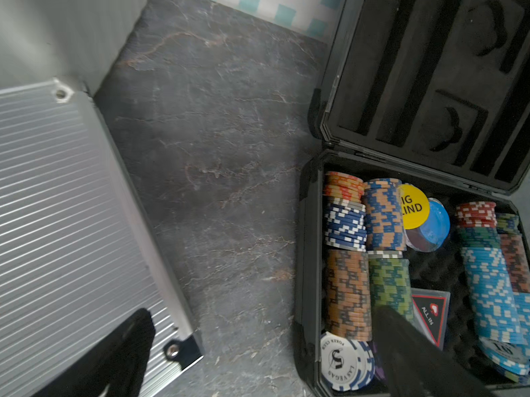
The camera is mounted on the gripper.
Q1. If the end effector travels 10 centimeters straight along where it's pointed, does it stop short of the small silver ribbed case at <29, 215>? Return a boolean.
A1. False

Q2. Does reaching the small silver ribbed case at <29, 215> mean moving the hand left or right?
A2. It's left for the small silver ribbed case at <29, 215>.

